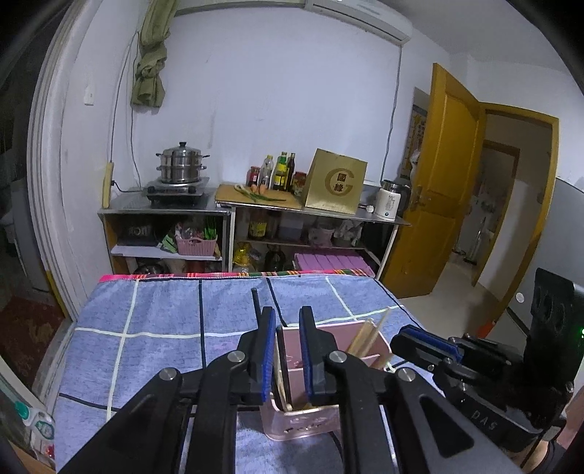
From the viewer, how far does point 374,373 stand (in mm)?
69

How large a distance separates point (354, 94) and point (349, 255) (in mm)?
1222

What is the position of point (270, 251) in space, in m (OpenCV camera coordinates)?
(-0.137, -0.025, 1.628)

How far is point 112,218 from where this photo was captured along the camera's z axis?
37.33 inches

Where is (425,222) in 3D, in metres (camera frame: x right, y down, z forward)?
(1.015, -0.245, 1.449)

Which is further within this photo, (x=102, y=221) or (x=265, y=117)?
(x=265, y=117)

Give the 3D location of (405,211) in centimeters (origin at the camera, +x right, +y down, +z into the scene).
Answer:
(78.1, -29.6, 134.5)

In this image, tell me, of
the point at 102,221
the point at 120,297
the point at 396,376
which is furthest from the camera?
the point at 102,221

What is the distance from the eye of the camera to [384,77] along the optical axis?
3.930 ft

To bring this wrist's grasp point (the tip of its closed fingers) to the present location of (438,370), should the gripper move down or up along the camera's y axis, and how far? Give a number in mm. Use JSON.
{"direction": "down", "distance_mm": 44}

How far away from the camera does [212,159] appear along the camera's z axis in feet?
4.331

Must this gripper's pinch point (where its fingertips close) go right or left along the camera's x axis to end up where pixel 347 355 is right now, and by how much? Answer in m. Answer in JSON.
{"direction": "right", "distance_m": 0.023}

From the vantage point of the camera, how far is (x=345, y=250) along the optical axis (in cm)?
170.8

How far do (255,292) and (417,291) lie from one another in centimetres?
188.3

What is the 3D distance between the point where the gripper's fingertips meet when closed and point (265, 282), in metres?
0.401

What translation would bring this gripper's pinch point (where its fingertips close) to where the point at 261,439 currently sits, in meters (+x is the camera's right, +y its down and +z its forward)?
(-0.037, 0.212, 0.093)

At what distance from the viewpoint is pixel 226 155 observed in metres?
1.330

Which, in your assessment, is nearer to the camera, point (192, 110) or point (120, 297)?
point (120, 297)

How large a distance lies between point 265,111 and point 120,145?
36.82 inches

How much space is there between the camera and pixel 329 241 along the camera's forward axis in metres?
1.593

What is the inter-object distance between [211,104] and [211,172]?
0.475 meters

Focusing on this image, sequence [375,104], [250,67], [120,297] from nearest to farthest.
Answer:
[120,297]
[250,67]
[375,104]

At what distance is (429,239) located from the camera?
1554 mm

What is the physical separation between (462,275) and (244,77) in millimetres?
3477

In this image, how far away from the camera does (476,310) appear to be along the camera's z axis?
1783 mm

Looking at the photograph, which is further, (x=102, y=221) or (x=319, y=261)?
(x=319, y=261)

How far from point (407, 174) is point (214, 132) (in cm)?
154.9
